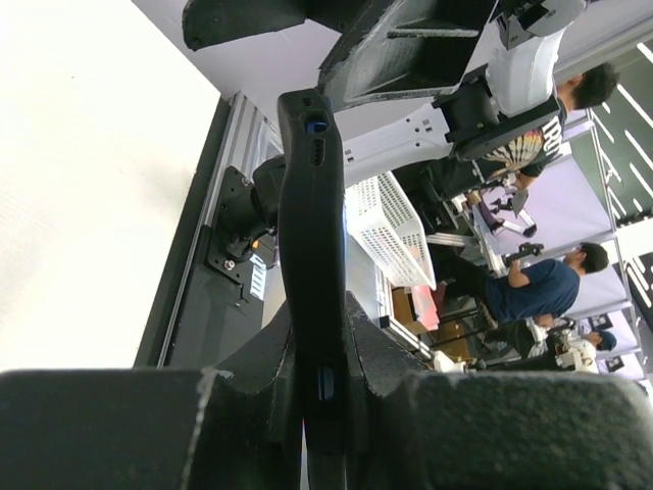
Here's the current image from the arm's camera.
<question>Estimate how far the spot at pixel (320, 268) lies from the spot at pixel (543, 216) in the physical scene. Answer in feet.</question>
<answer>14.1 ft.</answer>
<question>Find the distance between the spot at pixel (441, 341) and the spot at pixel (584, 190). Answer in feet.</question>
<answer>6.4 ft.</answer>
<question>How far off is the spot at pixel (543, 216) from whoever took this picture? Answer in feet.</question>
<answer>12.5 ft.</answer>
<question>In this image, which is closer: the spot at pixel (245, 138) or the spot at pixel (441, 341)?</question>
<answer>The spot at pixel (245, 138).</answer>
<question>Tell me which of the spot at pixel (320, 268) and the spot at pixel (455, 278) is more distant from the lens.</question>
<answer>The spot at pixel (455, 278).</answer>
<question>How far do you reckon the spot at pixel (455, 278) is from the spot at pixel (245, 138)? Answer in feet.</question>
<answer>10.2 ft.</answer>
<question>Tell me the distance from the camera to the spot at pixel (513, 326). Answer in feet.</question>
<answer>13.0 ft.</answer>
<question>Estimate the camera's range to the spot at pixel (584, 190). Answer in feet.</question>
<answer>12.1 ft.</answer>
